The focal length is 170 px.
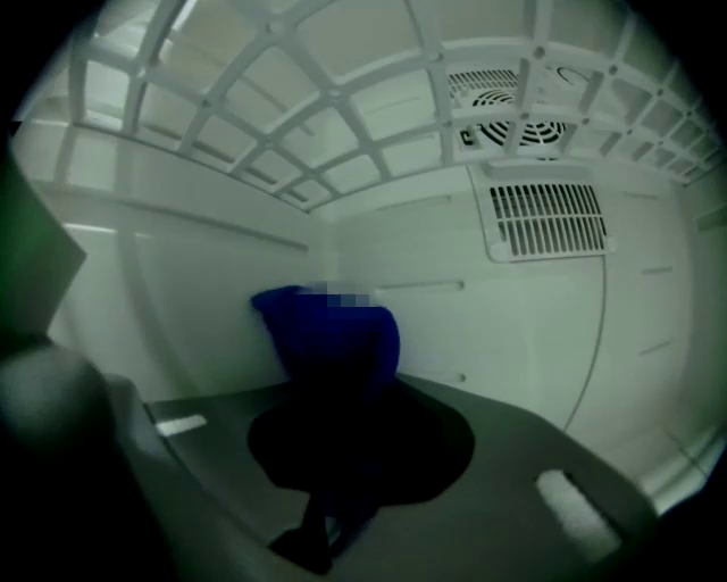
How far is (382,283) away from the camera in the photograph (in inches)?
4.75

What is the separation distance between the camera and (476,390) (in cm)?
9.0

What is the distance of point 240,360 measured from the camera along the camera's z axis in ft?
0.24

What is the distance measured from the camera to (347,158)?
0.247ft

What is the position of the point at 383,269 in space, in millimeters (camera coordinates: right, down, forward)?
(12, -13, 121)

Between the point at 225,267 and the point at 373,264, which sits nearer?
the point at 225,267

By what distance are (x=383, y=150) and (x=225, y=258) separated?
135 mm

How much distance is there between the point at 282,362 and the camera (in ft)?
0.34

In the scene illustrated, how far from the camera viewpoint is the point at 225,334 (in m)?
0.07

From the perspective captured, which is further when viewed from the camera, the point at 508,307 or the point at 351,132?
the point at 351,132

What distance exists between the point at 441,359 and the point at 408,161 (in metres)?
0.14

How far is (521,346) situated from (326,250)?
6.13 inches

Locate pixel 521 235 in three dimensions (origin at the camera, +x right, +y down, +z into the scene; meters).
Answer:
(0.098, -0.033, 0.084)

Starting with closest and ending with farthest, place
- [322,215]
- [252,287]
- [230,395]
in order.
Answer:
[230,395], [252,287], [322,215]

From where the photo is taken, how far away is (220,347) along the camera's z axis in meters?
0.07

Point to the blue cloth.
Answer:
(331,335)

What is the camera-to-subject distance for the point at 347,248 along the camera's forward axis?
133 millimetres

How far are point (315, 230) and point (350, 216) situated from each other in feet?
0.10
